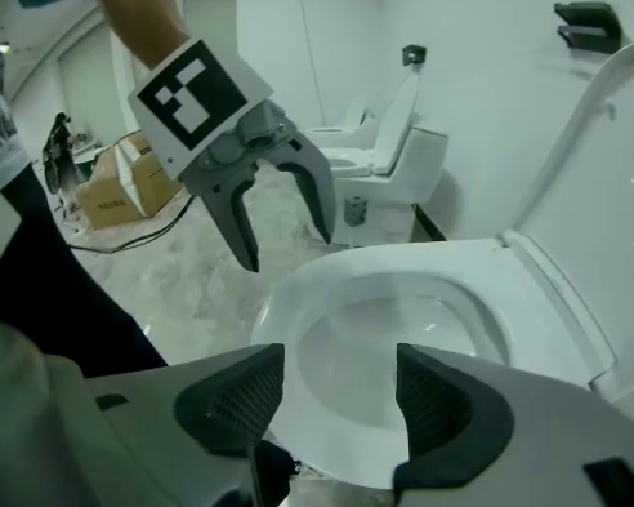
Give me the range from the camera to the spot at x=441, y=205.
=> 92.9 cm
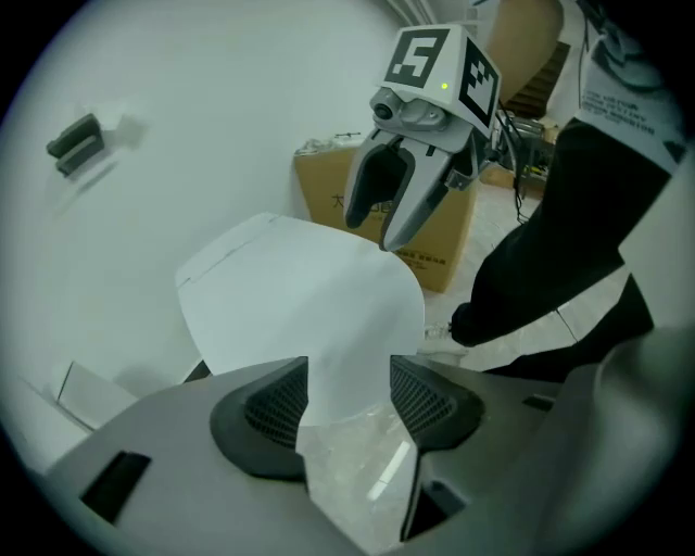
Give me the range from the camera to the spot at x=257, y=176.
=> 62.0 cm
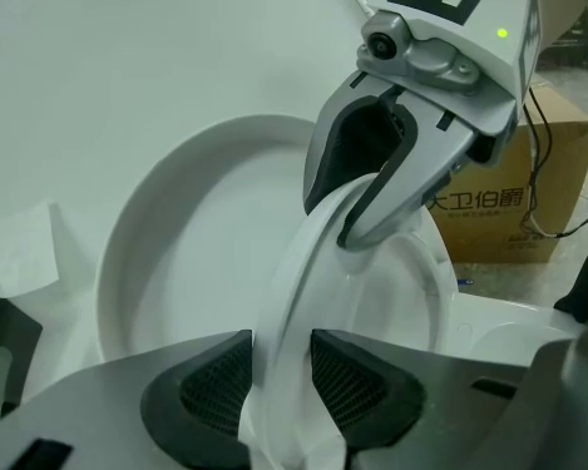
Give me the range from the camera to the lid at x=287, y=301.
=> 9.2 cm
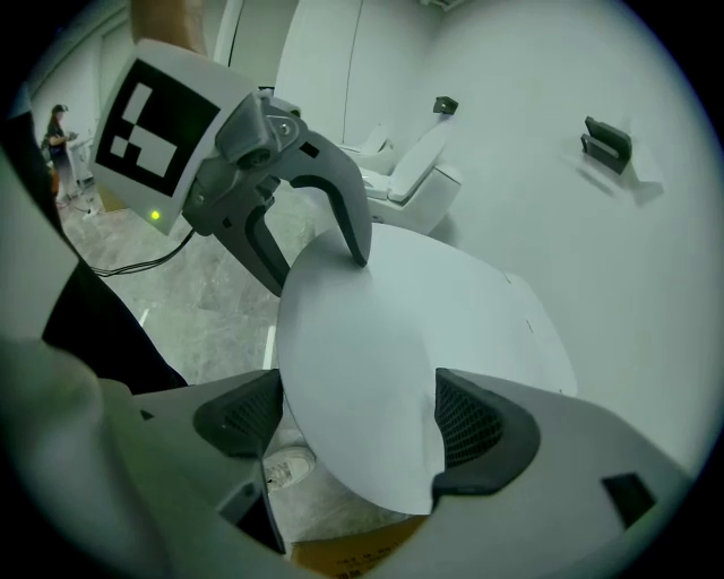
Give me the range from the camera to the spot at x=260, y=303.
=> 64.2 cm
